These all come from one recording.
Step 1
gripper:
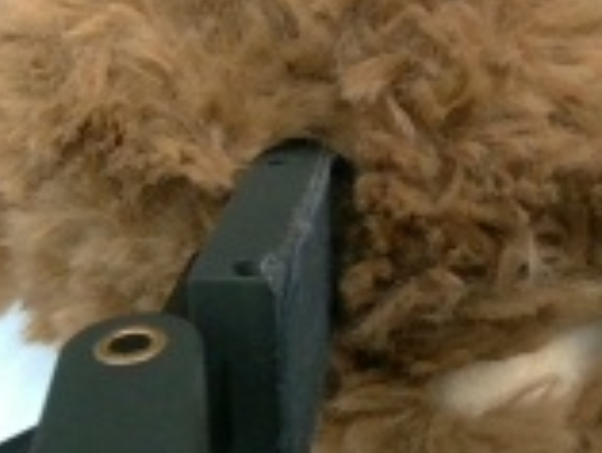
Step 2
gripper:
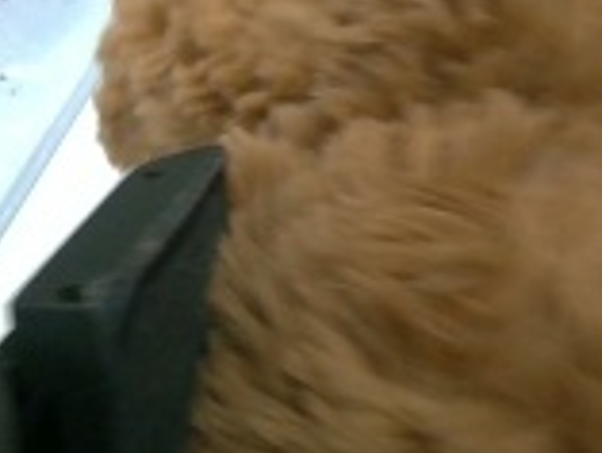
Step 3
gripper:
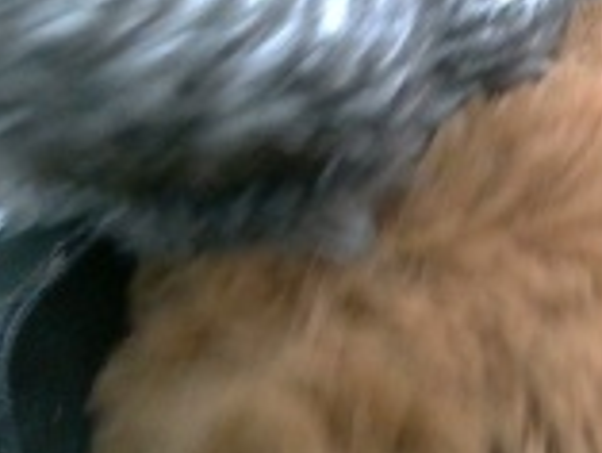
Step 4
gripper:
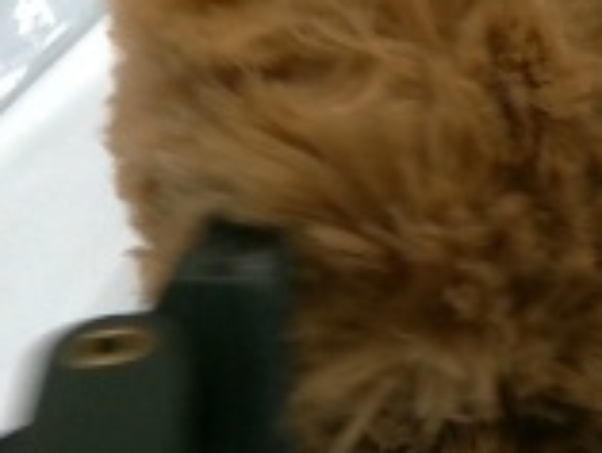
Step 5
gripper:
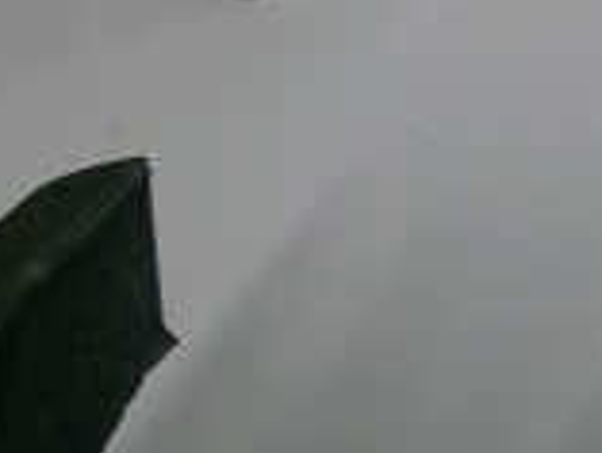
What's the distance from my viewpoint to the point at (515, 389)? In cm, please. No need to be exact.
17
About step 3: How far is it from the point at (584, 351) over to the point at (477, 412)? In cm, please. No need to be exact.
1
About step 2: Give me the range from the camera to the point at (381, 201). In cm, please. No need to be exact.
10
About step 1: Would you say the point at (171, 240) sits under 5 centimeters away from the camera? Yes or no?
no
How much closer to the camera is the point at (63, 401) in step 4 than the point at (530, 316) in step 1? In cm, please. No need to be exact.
3
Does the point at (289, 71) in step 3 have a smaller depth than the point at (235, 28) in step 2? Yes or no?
yes
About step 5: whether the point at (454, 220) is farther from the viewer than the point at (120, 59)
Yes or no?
no
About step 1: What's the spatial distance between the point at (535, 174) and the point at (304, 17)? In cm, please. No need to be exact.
3
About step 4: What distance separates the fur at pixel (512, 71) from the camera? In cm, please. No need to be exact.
8
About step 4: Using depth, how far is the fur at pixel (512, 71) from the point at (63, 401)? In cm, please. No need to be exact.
5
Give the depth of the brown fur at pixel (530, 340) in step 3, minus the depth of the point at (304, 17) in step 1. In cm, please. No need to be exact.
-3
